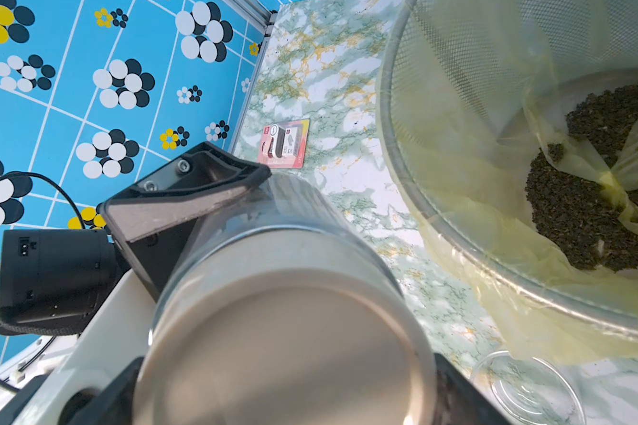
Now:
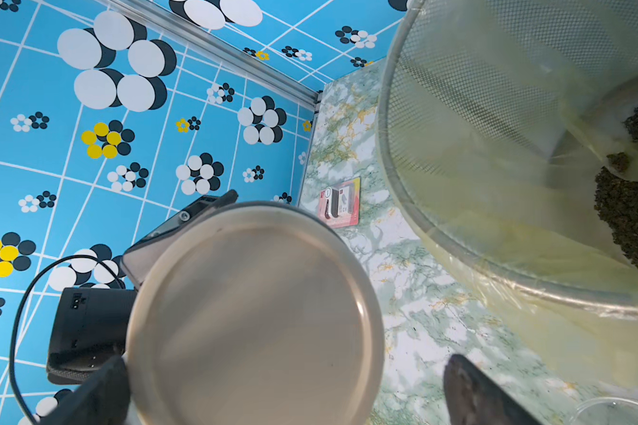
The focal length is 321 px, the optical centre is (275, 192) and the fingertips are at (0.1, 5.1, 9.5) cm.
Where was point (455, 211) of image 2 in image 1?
[452, 196]
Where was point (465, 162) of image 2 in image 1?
[446, 137]
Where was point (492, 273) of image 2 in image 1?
[497, 274]
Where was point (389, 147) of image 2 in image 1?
[390, 112]
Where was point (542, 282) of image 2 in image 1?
[549, 291]
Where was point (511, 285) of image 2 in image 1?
[517, 289]
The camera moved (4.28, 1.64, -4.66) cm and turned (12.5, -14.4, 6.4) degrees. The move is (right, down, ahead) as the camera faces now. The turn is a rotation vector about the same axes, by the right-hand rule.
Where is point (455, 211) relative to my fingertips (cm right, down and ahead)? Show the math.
Match in image 1: (452, 196)
Lens distortion: small
Without the rotation = (452, 196) rotated by (-12.5, 14.4, -6.4) degrees = (587, 246)
Shift in x = 587 − 455 = 132 px
Pixels from centre = 587 − 275 = 312 px
Depth = (focal length × move right − pixels from centre × move ahead) ÷ shift = (321 × 4.28 − 312 × (-4.66)) ÷ 132 = (1373.88 − (-1453.92)) ÷ 132 = 2827.8 ÷ 132 = 21.4 cm
Right of the camera = (x − centre x) × depth ÷ focal length = (455 − 275) × 21.4 ÷ 321 = 12.0 cm
Down from the camera = (y − centre y) × depth ÷ focal length = (211 − 192) × 21.4 ÷ 321 = 1.3 cm
Offset = (right, down, depth) − fingertips = (12.0, 1.3, 21.4) − (0.1, 5.1, 9.5) = (11.9, -3.8, 11.9) cm
Would the fingertips close on that exact spot? no
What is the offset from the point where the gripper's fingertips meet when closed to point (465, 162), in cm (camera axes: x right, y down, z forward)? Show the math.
Match in image 1: (446, 137)
Lens distortion: small
Without the rotation = (446, 137) rotated by (-12.5, 14.4, -6.4) degrees = (558, 177)
Shift in x = 558 − 465 = 93 px
Pixels from centre = 558 − 275 = 283 px
Depth = (focal length × move right − pixels from centre × move ahead) ÷ shift = (321 × 4.28 − 283 × (-4.66)) ÷ 93 = (1373.88 − (-1318.78)) ÷ 93 = 2692.66 ÷ 93 = 29.0 cm
Right of the camera ≈ 17.1 cm
Down from the camera ≈ -2.5 cm
Offset = (right, down, depth) − fingertips = (17.1, -2.5, 29.0) − (0.1, 5.1, 9.5) = (17.0, -7.6, 19.5) cm
Would the fingertips close on that exact spot? no
